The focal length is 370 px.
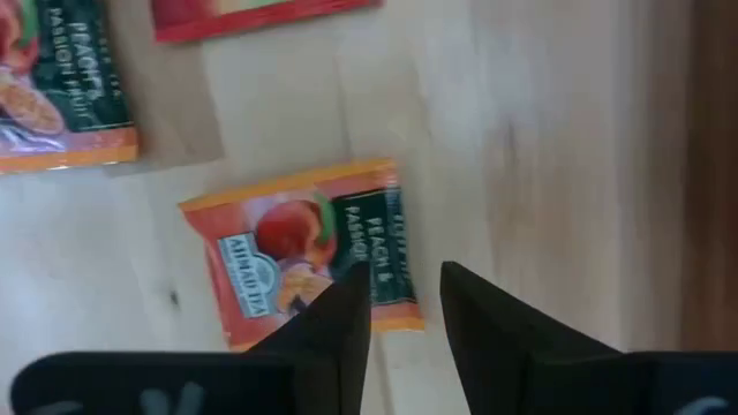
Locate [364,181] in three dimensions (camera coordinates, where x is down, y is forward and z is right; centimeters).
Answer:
(-1.0, 12.8, -0.2)

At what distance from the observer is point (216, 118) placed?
0.129 m

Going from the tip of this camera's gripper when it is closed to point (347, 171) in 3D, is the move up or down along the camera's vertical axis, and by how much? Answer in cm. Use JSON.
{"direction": "up", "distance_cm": 3.2}

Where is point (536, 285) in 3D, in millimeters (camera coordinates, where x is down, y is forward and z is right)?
(27, 135, 60)

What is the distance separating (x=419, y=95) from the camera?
0.404 ft

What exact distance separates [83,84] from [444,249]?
0.444 feet

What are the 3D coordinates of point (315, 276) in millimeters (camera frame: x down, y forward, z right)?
(24, 136, -20)

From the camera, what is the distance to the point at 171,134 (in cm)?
13.1

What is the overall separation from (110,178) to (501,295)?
0.138 m

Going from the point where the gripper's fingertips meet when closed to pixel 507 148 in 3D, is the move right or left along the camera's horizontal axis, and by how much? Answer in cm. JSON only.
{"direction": "right", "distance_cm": 3.5}

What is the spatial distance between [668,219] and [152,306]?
191 mm

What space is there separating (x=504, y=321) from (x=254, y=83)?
0.105m

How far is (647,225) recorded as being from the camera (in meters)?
0.128

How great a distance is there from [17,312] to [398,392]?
156mm

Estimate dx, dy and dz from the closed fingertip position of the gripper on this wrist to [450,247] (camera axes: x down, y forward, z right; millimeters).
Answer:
(-5, 25, 18)

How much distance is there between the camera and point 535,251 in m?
0.133

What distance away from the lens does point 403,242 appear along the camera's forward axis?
0.436 feet

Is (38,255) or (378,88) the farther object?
(38,255)

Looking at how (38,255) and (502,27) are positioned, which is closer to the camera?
(502,27)

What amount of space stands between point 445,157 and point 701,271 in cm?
9.9

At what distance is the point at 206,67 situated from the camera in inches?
4.91

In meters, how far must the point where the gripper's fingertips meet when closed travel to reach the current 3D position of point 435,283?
0.032

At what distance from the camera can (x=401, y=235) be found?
5.20 inches

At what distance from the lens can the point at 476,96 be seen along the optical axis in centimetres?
12.2
